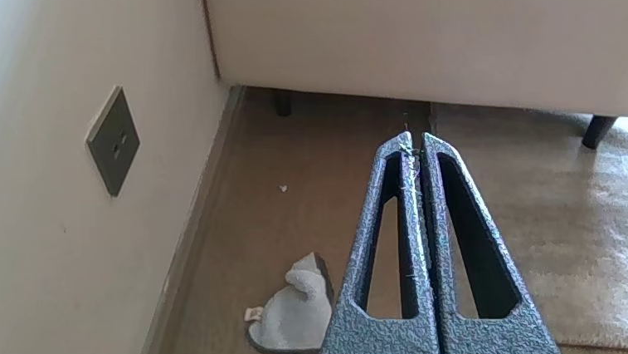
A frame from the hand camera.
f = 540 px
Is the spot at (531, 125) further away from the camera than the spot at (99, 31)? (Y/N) Y
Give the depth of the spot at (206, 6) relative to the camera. about 89.6 cm
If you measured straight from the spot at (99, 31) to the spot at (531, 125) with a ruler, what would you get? about 89.0 cm
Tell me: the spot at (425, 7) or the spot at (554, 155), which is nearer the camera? the spot at (425, 7)
